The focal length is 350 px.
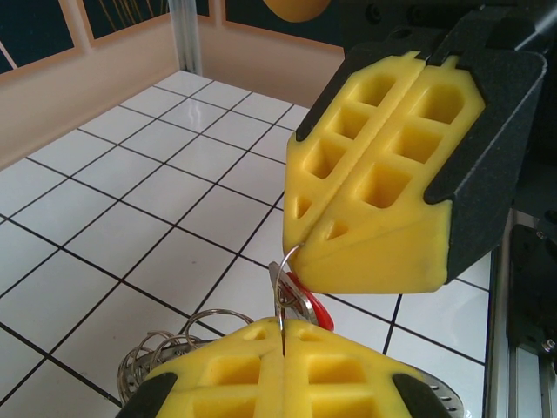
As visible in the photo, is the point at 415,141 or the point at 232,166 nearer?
the point at 415,141

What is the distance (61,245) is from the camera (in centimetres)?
43.3

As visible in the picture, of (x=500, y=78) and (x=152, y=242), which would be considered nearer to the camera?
(x=500, y=78)

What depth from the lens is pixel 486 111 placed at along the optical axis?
0.243 ft

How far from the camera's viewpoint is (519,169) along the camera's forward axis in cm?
8.9

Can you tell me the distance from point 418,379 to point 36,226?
52.1cm

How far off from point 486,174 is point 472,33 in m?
0.037

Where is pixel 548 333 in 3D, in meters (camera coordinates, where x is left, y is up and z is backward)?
(-0.299, -0.134, -0.375)

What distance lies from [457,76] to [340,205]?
4.2 cm

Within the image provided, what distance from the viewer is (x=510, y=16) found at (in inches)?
3.18

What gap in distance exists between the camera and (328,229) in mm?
85

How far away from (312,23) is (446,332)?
59.6cm

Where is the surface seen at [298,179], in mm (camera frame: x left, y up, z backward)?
(-6, 9, -95)

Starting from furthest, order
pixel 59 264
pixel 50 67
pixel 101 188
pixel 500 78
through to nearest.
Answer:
pixel 50 67 → pixel 101 188 → pixel 59 264 → pixel 500 78

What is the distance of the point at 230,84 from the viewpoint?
33.21 inches

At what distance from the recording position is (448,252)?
0.084 m

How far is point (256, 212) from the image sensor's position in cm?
49.4

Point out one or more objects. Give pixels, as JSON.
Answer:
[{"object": "key", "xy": [312, 303]}, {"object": "coil", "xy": [161, 353]}]
